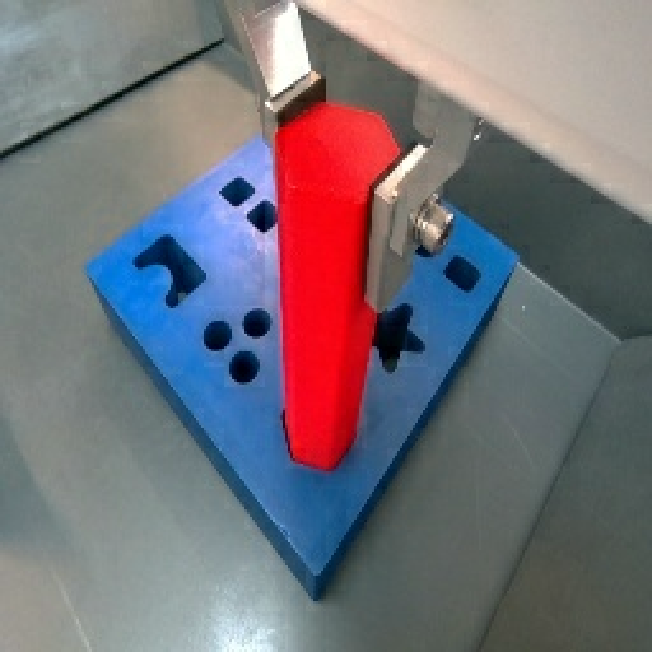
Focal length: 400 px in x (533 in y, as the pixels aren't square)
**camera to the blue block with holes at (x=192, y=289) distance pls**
~12.1 inches

